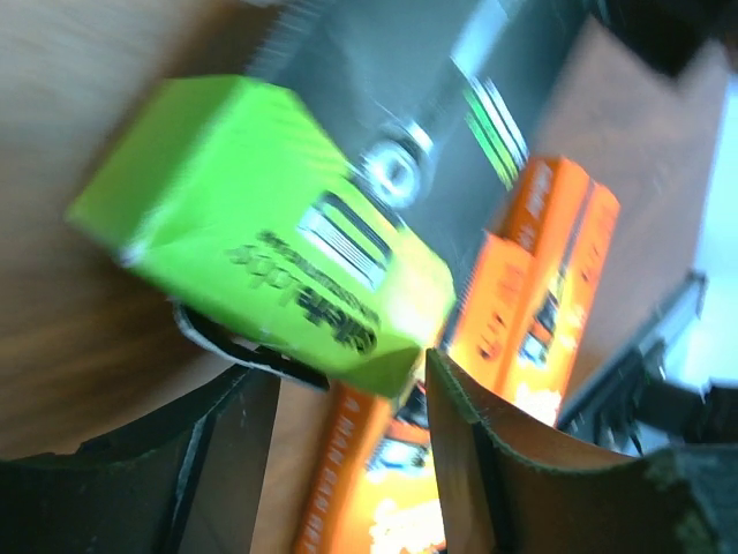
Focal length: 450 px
<question>What distance is the point at (473, 402) from the camera at?</question>
<answer>It's 9.6 centimeters away.</answer>
<question>If I'm looking through this camera, how far away is the point at (412, 128)?</question>
<answer>Depth: 12.4 centimeters.</answer>
<question>Is the point at (239, 485) at a shallower depth than the point at (657, 341)?</question>
<answer>yes</answer>
<question>farther from camera: the point at (655, 231) than the point at (186, 85)?</question>
<answer>yes</answer>
<question>What distance separates the point at (88, 107) from the camera?</question>
<answer>11.8 centimeters, roughly.</answer>
<question>Between the point at (239, 485) and the point at (412, 128), how far is it?</question>
<answer>About 10.1 centimeters apart.</answer>
